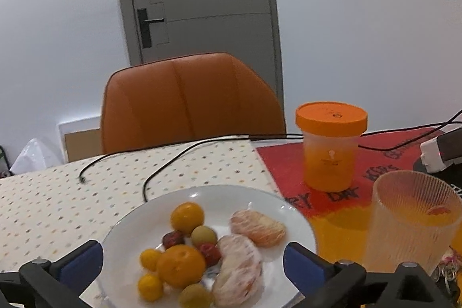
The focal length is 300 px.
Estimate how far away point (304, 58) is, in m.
1.335
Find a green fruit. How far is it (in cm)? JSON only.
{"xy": [202, 234], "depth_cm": 30.1}
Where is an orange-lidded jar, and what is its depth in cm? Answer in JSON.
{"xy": [332, 128], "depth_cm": 33.3}
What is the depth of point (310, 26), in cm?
118.1
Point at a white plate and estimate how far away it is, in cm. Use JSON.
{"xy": [142, 229], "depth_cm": 32.3}
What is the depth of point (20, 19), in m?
1.416
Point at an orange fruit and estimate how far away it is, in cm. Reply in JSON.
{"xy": [182, 263], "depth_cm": 25.4}
